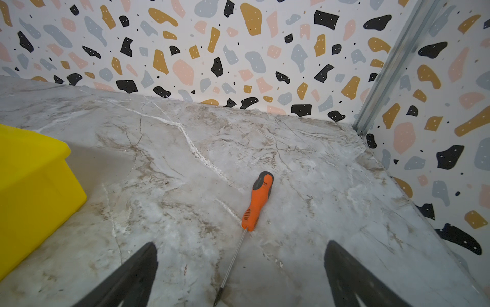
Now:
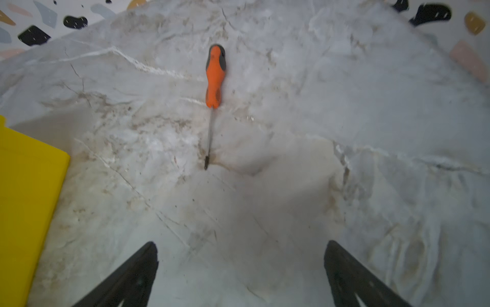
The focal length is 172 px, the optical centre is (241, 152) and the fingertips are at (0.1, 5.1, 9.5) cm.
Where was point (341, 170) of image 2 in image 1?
out of view
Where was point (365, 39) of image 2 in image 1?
[402, 236]
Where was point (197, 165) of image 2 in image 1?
[206, 293]
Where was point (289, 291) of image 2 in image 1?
out of view
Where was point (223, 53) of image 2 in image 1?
[272, 182]
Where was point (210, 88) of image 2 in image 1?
[253, 210]
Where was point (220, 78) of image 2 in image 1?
[263, 204]
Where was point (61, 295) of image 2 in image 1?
out of view
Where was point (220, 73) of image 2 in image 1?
[265, 199]
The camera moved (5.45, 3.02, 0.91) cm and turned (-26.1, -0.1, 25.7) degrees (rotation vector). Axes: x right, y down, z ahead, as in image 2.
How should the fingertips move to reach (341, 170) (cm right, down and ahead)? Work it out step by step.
Match in image 1: out of view, so can't triangulate
Depth: about 15.9 cm
Right of the camera: about 9.3 cm
Down from the camera: about 1.5 cm
From the fingertips = (right, down, depth) - fingertips = (9.3, 1.5, 15.9) - (0.1, 5.1, 9.5) = (9.2, -3.6, 6.4) cm
Between the fingers? no
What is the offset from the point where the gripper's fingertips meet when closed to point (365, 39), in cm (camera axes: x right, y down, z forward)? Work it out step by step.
Match in image 1: (402, 236)
Lens distortion: small, but non-square pixels can throw off triangulation
Depth: about 21.3 cm
Right of the camera: about 15.5 cm
Down from the camera: about -13.1 cm
From the fingertips = (right, down, depth) - fingertips = (15.5, -13.1, 21.3) - (0.1, 5.1, 9.5) = (15.4, -18.2, 11.8) cm
Between the fingers? no
